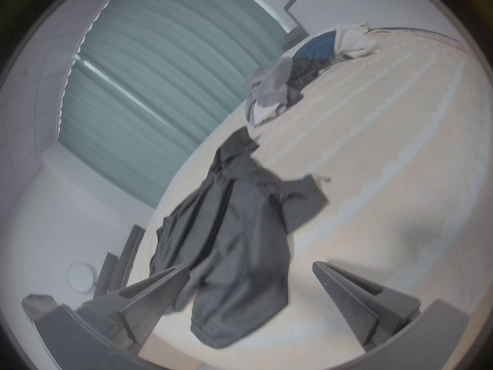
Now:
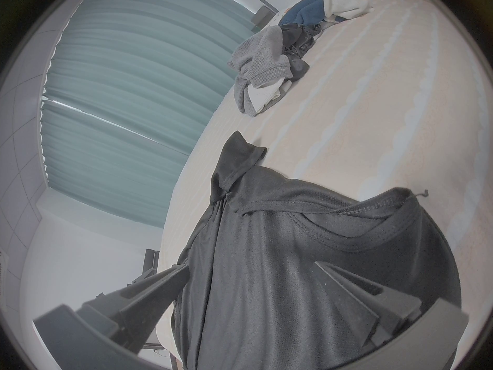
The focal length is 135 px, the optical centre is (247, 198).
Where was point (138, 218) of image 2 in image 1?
[134, 194]
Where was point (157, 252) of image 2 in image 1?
[143, 230]
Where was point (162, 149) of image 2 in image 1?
[173, 135]
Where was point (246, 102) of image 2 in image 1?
[251, 115]
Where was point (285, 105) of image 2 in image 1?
[275, 123]
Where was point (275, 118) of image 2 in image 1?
[265, 131]
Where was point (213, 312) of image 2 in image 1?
[184, 261]
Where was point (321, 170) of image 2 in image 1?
[275, 168]
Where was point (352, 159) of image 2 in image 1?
[294, 163]
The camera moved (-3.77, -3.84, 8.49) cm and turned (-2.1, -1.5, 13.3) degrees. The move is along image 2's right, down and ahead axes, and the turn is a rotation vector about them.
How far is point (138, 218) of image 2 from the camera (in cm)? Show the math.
Same point in image 1: (134, 194)
Lens distortion: too large to triangulate
Depth by eye ≈ 200.3 cm
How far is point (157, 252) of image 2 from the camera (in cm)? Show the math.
Same point in image 1: (143, 230)
Lens distortion: too large to triangulate
Depth by eye ≈ 200.0 cm
